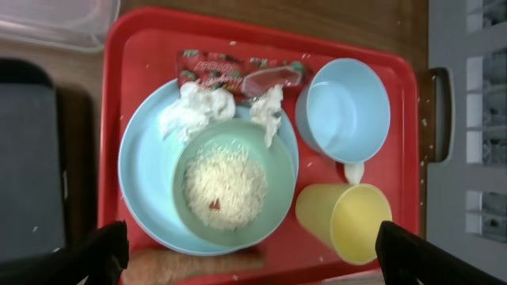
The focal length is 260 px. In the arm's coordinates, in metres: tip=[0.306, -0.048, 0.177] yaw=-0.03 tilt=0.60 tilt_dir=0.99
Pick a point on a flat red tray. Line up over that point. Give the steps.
Flat red tray: pixel (139, 47)
Spot straight below the gripper: (193, 183)
Error right in the image ≈ -0.056 m
Error up in the image ≈ 0.136 m
Image right, in the arm's axes = (cos(yaw), sin(yaw)) = (cos(-0.03), sin(-0.03)) = (1.000, -0.030)
Image up, in the arm's axes = (-sin(yaw), cos(yaw)) = (0.030, 1.000)
Move = error right * image right + error up * image up = -0.056 * (1.000, -0.030) + 0.136 * (0.030, 1.000) = (-0.052, 0.138) m
Goal = tip + move = (0.306, -0.048) + (-0.052, 0.138) = (0.254, 0.090) m
Distance to move = sqrt((-0.052)^2 + 0.138^2) = 0.147 m
Lined up before moving (within 0.02 m)? 0.147 >= 0.02, so no
